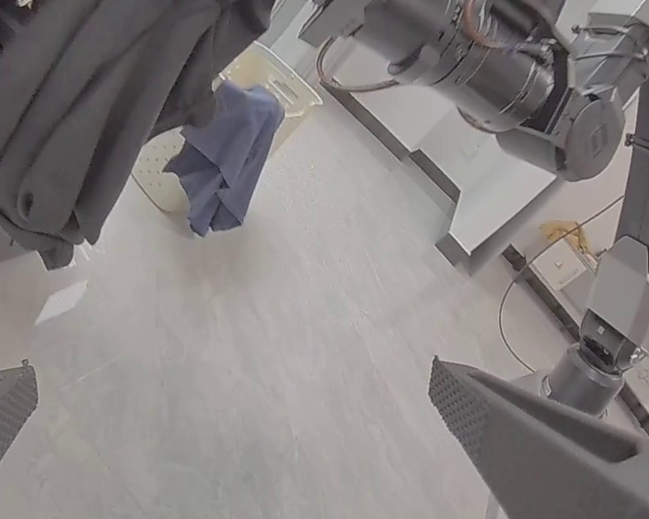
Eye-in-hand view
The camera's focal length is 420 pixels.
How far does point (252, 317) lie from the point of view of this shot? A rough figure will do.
89 centimetres

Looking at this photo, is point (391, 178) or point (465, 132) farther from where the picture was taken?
point (465, 132)

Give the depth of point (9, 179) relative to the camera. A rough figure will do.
20 centimetres

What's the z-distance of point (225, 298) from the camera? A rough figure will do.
87 centimetres

